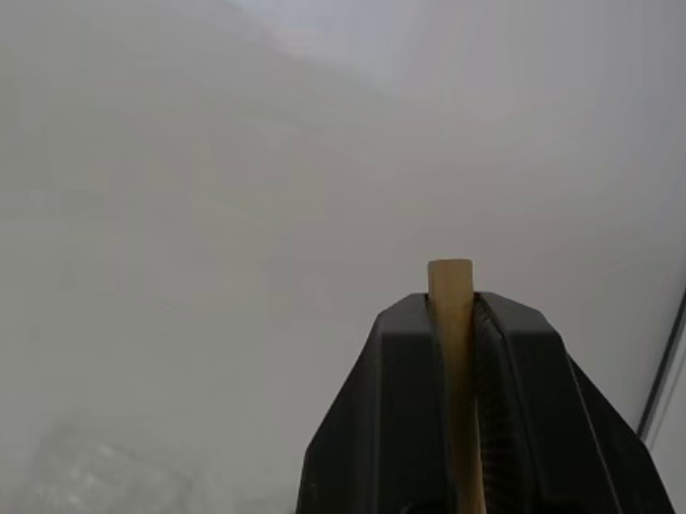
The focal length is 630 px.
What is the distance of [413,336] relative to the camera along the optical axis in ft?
0.26

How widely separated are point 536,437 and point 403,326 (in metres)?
0.02

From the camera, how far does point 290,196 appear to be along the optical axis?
479mm

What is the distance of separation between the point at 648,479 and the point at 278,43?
42.9 centimetres

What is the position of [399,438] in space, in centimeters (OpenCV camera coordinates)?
(0.6, 1.9, 6.5)

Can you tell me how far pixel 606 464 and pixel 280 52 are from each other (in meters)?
0.43

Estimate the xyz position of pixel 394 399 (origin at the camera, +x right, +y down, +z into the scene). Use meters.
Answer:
(0.006, 0.016, 0.069)

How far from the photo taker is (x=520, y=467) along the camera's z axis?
63 millimetres

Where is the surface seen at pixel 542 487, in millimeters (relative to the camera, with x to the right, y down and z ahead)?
(20, 23, 60)

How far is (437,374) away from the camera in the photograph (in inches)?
2.80

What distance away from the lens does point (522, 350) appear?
7.4 centimetres

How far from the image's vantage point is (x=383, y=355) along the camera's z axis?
0.247ft

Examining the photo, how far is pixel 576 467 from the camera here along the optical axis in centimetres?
6.1

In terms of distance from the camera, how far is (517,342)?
7.5cm

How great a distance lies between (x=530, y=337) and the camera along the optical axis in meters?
0.08
